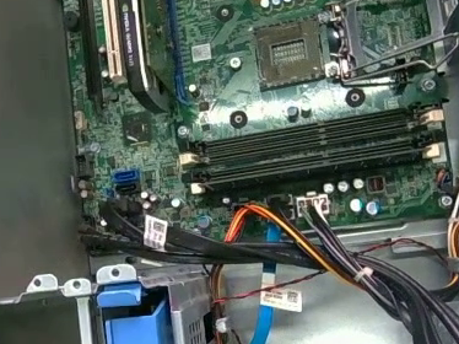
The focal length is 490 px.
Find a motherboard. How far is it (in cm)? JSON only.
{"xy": [262, 71], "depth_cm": 32.6}
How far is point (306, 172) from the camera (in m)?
0.30
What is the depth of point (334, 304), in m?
0.33
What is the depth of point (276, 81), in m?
0.32
